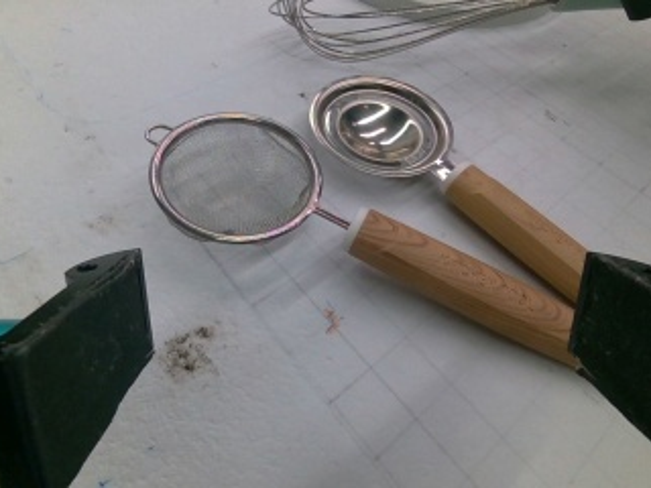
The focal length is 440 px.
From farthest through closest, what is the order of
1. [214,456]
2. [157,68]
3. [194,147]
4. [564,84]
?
[564,84]
[157,68]
[194,147]
[214,456]

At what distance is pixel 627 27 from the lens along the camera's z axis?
33.0 cm

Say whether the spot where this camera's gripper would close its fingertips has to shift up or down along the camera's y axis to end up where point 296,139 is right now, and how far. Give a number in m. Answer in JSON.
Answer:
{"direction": "up", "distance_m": 0.054}

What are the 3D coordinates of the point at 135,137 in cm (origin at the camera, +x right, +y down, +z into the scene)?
(-9.6, -5.4, 21.9)

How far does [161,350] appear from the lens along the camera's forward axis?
162mm

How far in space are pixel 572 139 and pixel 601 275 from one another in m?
0.195

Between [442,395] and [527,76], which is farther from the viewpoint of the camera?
[527,76]

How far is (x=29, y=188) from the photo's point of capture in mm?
196

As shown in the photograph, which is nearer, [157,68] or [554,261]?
[554,261]

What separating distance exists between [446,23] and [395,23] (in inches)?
1.39

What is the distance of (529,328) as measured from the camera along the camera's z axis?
6.48 inches

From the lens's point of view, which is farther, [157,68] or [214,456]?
[157,68]

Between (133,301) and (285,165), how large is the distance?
142 millimetres

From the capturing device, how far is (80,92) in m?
0.234

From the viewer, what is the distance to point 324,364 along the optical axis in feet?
0.542

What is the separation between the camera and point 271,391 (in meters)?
0.158

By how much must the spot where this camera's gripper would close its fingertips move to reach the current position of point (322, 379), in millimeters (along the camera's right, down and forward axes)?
(-8, 42, 49)

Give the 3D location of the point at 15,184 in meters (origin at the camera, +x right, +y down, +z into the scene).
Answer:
(-0.141, -0.027, 0.196)

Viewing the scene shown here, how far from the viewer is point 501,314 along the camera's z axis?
6.50 inches

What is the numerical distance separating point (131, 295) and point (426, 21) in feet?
0.962

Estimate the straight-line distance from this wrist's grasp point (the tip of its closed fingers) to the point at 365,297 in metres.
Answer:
0.071

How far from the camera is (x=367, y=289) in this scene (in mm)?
185

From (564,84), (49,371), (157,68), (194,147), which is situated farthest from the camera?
(564,84)

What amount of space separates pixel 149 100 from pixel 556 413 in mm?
239

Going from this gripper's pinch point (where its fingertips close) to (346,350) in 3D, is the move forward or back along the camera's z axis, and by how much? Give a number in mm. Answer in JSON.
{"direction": "forward", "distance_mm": 56}

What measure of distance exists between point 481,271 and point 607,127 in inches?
6.34

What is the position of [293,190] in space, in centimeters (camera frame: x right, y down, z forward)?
(-1.5, -2.6, 21.1)
